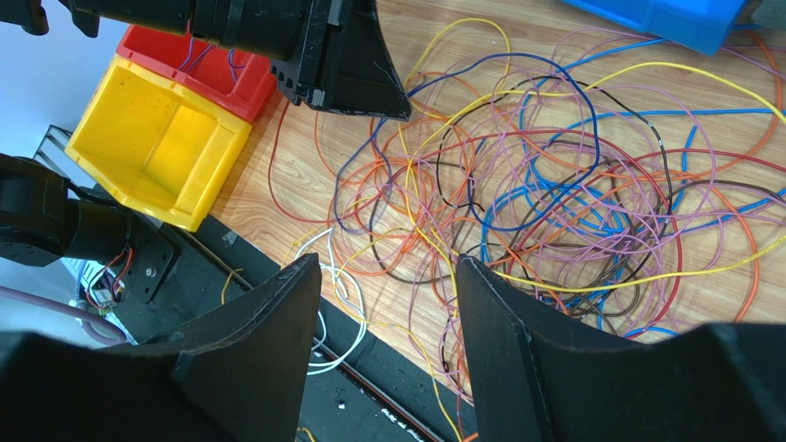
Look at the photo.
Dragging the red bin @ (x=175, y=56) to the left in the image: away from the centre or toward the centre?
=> away from the centre
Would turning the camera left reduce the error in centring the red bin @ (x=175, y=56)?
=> yes
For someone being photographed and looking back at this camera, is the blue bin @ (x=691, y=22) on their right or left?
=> left
